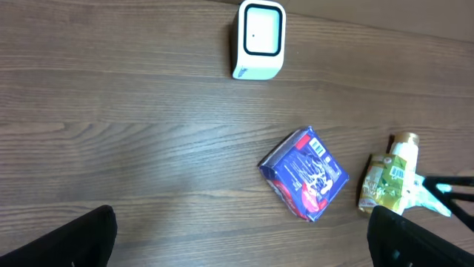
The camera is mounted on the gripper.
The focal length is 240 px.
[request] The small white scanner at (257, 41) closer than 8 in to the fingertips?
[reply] Nope.
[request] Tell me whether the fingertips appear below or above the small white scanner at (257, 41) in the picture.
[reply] Below.
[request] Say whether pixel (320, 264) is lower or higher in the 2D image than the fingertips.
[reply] Lower.
